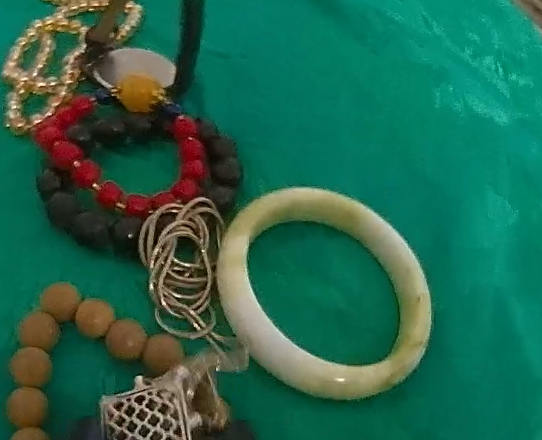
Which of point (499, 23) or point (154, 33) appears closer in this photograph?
point (154, 33)

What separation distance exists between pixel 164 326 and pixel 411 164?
0.149 metres

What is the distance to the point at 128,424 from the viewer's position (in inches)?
4.17

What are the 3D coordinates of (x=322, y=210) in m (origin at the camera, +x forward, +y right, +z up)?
(0.175, 0.019, 0.004)

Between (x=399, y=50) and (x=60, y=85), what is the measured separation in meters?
0.222

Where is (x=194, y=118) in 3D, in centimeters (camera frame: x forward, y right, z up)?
(18.7, -2.9, 4.2)

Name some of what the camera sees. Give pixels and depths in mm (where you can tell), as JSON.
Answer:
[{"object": "green cloth", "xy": [470, 190], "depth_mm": 229}, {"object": "watch", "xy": [164, 30], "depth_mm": 246}, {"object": "wooden bead bracelet", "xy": [30, 366]}, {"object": "pearl strand", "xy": [41, 68]}, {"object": "thin chain", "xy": [183, 267]}, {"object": "jade bangle", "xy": [324, 294]}]

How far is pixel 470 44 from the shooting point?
0.385m

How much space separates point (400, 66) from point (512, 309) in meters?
0.171

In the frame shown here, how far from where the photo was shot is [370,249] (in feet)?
0.582

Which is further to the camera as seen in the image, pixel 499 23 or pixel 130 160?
pixel 499 23

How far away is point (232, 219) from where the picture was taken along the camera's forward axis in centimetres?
16.8

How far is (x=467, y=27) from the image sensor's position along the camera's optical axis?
422mm

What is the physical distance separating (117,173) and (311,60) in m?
0.145

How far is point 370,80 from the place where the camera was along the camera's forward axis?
0.876ft

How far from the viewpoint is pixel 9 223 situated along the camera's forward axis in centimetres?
14.2

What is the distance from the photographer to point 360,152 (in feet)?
0.712

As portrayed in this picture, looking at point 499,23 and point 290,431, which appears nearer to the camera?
point 290,431
